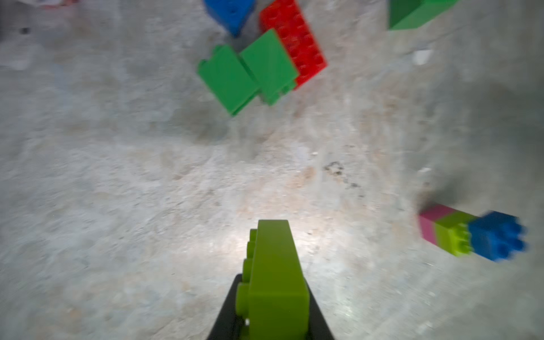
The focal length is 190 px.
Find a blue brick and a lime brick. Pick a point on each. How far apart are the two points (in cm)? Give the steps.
Blue brick: at (229, 12), depth ≈ 15.4 cm
Lime brick: at (452, 225), depth ≈ 19.6 cm
Difference across the image ≈ 28.0 cm
Depth difference = 19.6 − 15.4 = 4.2 cm
Distance = √(difference across the image² + depth difference²) = √(28.0² + 4.2²) = 28.3 cm
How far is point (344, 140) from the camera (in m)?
0.20
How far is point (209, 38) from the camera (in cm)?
17.2
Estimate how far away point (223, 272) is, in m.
0.21
